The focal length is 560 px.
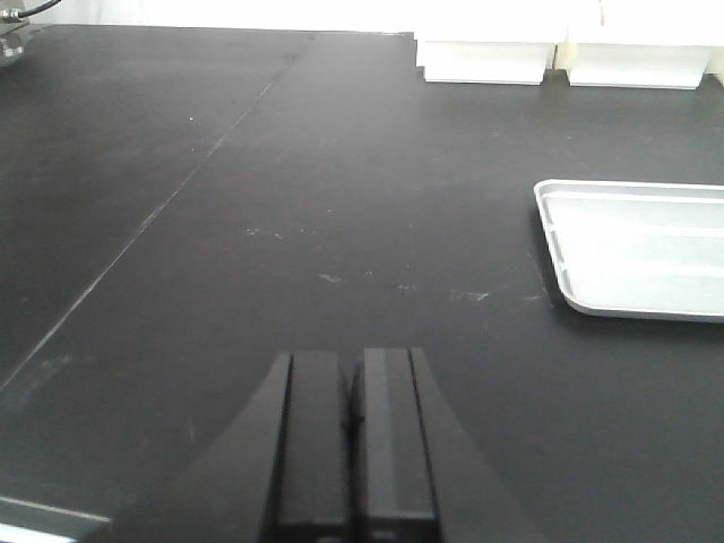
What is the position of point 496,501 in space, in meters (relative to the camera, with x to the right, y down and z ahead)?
(0.019, 0.032, 0.071)

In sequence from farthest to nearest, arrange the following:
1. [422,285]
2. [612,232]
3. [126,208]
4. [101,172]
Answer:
1. [101,172]
2. [126,208]
3. [612,232]
4. [422,285]

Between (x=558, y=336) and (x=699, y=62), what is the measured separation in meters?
0.44

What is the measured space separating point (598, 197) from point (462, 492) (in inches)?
15.58

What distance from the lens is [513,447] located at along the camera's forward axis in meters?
0.26

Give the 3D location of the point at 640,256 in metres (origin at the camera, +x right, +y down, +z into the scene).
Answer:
(0.191, 0.006, 0.368)

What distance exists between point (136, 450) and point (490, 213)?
0.29 metres

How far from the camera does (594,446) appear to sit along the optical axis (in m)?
0.26

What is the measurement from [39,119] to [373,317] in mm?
492

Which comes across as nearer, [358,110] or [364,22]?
[358,110]

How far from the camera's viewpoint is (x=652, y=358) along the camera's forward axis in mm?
301

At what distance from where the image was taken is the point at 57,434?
0.910 ft

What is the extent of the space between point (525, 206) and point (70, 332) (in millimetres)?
328

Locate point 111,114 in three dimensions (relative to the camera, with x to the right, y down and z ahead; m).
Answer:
(-0.263, -0.146, 0.623)

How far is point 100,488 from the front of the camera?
25.4cm

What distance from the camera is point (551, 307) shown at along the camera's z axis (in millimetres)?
337

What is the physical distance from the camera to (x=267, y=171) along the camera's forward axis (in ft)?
1.63

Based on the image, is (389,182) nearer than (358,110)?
Yes

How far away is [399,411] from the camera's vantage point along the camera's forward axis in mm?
93

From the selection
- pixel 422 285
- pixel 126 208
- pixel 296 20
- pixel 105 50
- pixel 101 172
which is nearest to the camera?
pixel 422 285

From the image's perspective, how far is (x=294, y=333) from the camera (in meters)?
0.33

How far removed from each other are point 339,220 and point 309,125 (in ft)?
0.62

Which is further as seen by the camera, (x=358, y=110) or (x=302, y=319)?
(x=358, y=110)
